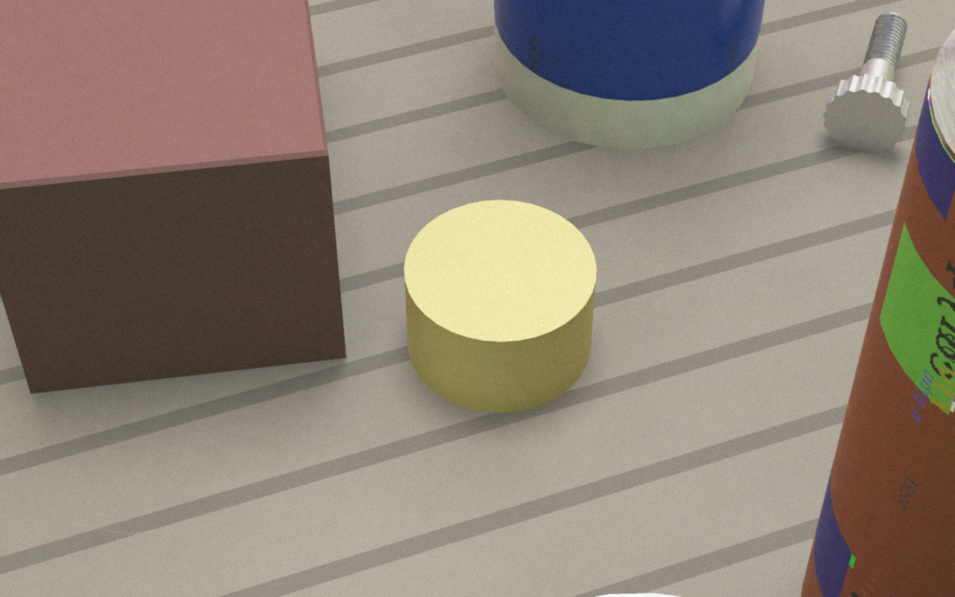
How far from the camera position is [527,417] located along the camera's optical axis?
0.360 metres

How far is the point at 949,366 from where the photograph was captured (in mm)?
242

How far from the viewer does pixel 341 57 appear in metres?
0.434

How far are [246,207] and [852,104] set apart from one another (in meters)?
0.149

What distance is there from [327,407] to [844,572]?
0.117 m

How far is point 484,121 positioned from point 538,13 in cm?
3.5

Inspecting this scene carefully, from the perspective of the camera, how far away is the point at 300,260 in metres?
0.345

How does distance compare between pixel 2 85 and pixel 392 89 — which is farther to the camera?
pixel 392 89

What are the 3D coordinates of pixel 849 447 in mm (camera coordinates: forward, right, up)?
(280, 59, -24)

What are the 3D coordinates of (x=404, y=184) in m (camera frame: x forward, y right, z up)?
(0.404, -0.017, 0.026)

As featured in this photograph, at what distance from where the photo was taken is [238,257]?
0.342 metres

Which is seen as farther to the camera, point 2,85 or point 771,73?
point 771,73

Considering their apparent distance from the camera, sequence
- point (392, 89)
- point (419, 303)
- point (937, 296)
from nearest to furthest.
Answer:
1. point (937, 296)
2. point (419, 303)
3. point (392, 89)

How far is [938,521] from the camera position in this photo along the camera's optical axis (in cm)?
26.2

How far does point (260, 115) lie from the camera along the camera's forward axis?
33.2 centimetres

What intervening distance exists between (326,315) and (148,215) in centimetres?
4.6

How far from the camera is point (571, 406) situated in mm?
361
